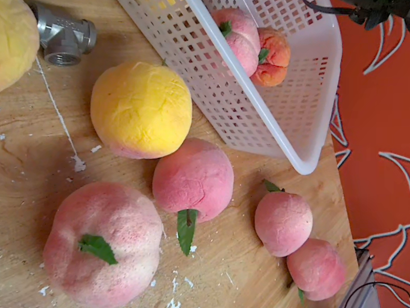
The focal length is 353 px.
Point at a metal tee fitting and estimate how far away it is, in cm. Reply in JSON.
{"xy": [65, 35], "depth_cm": 28.1}
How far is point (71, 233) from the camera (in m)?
0.248
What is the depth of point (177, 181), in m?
0.328
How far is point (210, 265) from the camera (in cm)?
40.7
